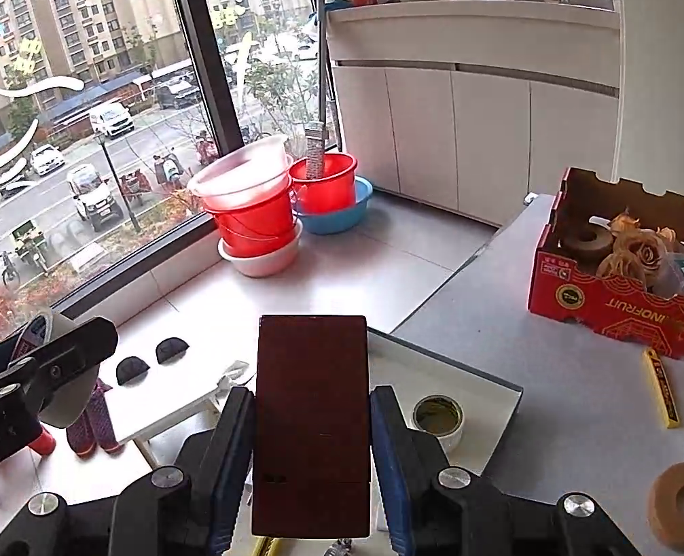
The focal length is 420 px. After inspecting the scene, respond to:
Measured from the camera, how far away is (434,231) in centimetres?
157.6

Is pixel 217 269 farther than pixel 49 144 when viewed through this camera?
Yes

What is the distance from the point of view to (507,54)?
1.05m

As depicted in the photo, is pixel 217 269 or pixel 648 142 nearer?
pixel 648 142

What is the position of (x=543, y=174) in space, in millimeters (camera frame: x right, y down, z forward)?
(640, -328, 1188)

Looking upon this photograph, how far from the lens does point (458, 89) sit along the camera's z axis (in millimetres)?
1239

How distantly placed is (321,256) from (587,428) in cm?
129.6

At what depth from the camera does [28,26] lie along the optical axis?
0.88 metres

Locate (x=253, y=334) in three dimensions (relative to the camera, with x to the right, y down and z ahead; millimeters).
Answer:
(-276, 177, 1284)

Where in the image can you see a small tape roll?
(437, 416)

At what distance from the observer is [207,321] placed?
1365 mm

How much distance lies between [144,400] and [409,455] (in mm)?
948

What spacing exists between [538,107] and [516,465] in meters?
1.10

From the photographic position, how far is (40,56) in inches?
37.61

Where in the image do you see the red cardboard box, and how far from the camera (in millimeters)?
(641, 316), 361 millimeters

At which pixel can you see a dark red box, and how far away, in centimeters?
[312, 425], 11.1 centimeters

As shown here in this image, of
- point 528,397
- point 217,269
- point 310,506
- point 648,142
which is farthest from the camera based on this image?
point 217,269

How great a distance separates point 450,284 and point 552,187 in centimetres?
90.8

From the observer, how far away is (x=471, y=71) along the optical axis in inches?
46.20

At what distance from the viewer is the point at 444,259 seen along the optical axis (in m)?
1.44
